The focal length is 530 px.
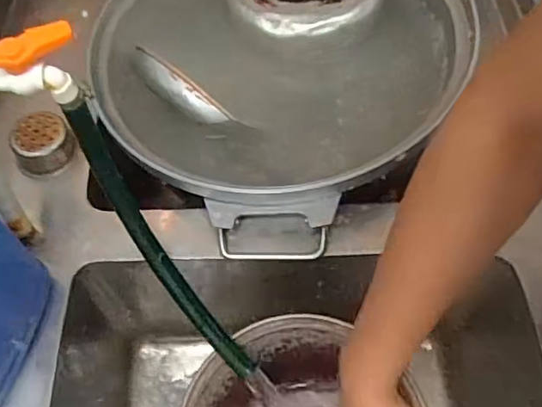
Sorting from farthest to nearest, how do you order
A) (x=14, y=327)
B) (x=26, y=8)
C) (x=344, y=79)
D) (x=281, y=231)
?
(x=26, y=8) > (x=344, y=79) > (x=281, y=231) > (x=14, y=327)

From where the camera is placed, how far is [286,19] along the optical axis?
2.099 ft

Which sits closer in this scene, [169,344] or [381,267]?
[381,267]

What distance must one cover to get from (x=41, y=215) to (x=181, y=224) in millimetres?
167

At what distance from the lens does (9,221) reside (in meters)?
0.521

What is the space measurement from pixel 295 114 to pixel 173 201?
0.575 ft

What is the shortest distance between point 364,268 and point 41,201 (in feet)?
1.223

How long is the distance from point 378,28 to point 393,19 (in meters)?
0.030

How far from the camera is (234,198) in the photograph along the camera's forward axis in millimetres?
554

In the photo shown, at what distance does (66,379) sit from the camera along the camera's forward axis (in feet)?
2.451

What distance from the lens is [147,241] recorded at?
530 millimetres

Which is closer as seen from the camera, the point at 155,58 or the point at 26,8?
the point at 155,58

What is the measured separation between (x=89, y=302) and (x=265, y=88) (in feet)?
1.067

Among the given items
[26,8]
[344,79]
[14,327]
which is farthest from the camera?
[26,8]

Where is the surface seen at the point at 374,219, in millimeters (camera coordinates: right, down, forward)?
(110, 16, 585)

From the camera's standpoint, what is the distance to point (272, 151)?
60.0cm

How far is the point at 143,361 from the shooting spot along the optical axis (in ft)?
2.648

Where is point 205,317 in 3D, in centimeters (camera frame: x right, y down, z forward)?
(-6.8, 11.7, 56.3)

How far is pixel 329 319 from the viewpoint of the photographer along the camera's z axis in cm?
57.8

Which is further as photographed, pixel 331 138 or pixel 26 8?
pixel 26 8

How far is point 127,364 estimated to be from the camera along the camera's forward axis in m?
0.802

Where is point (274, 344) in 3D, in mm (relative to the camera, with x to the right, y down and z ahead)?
(3, 155, 611)

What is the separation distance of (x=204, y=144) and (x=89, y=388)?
0.408 m
